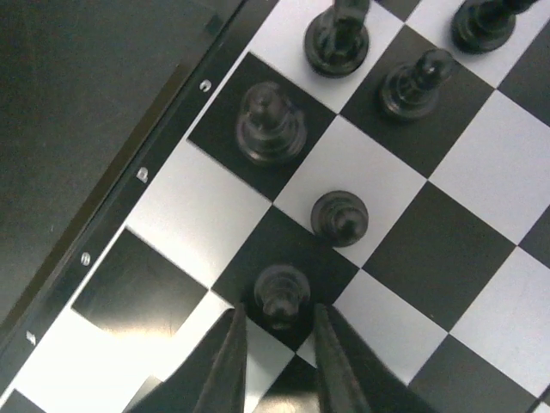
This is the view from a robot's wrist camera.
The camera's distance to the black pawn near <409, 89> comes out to eighty-four millimetres.
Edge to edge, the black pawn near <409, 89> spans fourteen millimetres.
